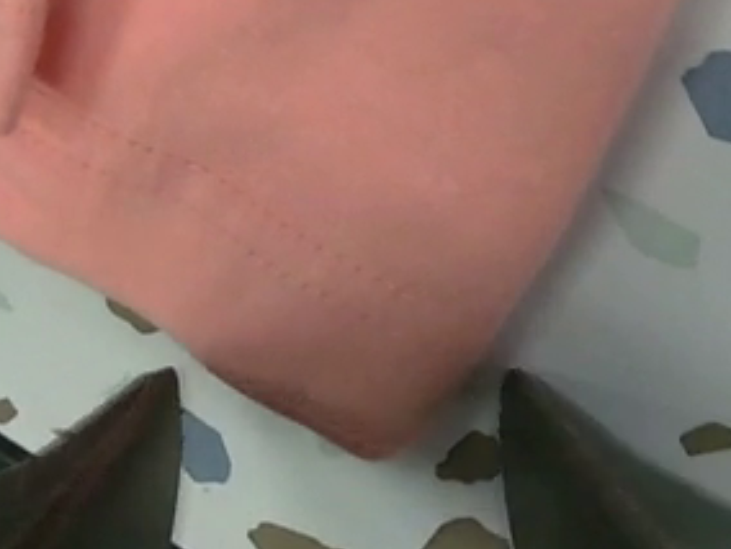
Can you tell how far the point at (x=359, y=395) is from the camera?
149 millimetres
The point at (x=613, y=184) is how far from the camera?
132 millimetres
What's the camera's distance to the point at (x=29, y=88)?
140 millimetres
